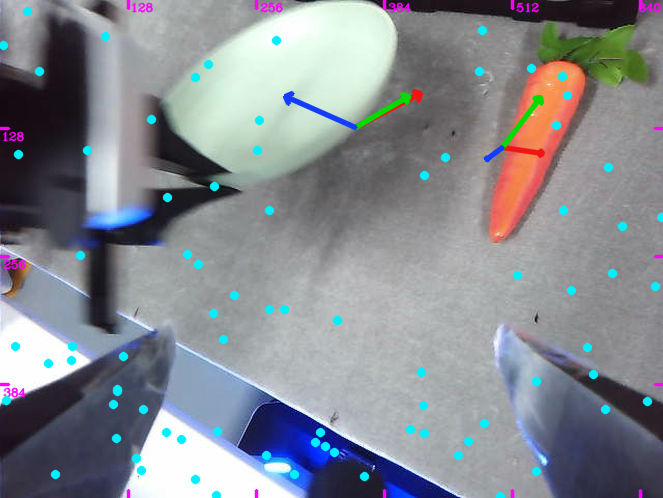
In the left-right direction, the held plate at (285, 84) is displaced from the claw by 1.7 inches left.
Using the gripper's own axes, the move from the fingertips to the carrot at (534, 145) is 5.5 inches right, 0.7 inches up and 8.8 inches forward.
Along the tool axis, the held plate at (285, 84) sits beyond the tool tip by 10.9 inches.
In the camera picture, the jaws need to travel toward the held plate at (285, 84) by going up.
